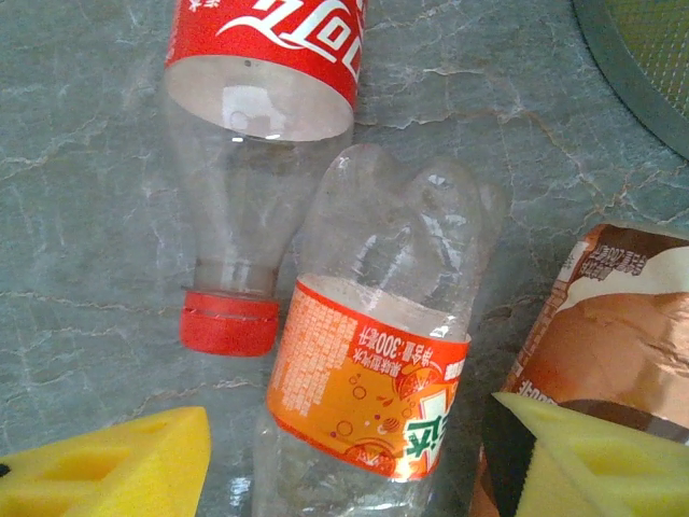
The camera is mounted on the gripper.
<question>Where along the depth axis is point [94, 71], counting from the camera, in mm? Roughly is fine.</question>
<answer>179 millimetres.</answer>
<question>Is point [300, 344] nearer the camera than point [18, 329], or is it the reverse?</question>
<answer>Point [300, 344].</answer>
<question>Which is the far one, point [84, 299] or point [223, 237]?</question>
<answer>Point [84, 299].</answer>
<question>Where along the depth axis is point [638, 207], counting from the camera, in mm? Roughly is fine.</question>
<answer>162 millimetres.</answer>
<question>How far does point [84, 75] lie from the point of view of this shot, in mm? Roughly is fine.</question>
<answer>179 millimetres.</answer>
<question>Using depth, how far is point [84, 299] from point [300, 344], in mm? Roughly is fine.</question>
<answer>108 millimetres.</answer>
